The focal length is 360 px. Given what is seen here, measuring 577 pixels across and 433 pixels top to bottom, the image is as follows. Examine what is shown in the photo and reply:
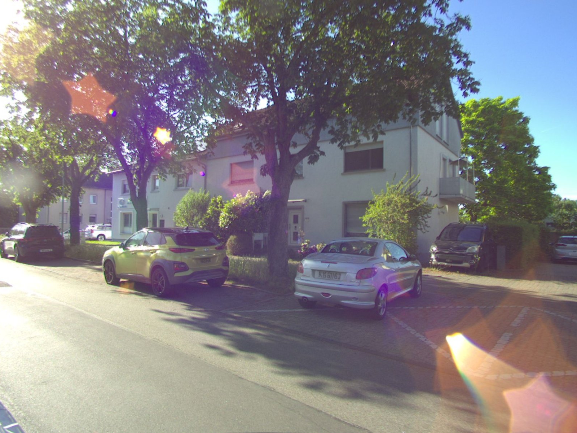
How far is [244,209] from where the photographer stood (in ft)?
61.6

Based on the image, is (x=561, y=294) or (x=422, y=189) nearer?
(x=561, y=294)

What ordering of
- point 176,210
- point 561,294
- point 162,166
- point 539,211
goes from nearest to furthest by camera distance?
1. point 561,294
2. point 162,166
3. point 176,210
4. point 539,211

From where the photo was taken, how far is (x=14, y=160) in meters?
22.5

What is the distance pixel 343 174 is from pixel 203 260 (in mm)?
11498

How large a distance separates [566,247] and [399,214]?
1086 cm

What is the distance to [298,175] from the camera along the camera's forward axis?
34.0 ft

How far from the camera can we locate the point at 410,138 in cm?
1640

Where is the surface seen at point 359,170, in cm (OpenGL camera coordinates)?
(344, 223, -1800)

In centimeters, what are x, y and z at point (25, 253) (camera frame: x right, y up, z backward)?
(-1133, -157, -1483)

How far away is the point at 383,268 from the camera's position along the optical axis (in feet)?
21.2

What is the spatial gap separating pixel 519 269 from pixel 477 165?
46.4ft

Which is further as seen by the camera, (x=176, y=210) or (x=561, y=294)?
(x=176, y=210)

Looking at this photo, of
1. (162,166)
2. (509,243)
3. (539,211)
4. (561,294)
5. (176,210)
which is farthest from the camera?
(539,211)

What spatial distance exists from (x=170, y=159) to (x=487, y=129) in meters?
23.2

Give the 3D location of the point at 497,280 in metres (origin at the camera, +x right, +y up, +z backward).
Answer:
(6.17, -1.86, -11.09)

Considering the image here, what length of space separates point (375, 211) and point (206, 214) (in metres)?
9.86

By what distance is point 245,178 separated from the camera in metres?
22.4

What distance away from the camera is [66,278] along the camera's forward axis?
10620 mm

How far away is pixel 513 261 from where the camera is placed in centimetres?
1420

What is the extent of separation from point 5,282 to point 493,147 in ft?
92.8

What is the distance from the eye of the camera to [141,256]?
337 inches

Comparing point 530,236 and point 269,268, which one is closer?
point 269,268
